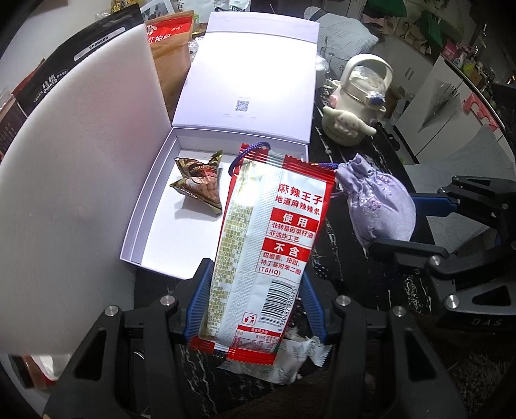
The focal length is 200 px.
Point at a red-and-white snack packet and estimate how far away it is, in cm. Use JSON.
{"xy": [278, 198], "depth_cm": 10.0}
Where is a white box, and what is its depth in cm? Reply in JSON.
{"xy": [239, 63], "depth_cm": 28.2}
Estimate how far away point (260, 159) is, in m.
0.102
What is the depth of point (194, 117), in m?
0.292
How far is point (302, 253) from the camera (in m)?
0.099
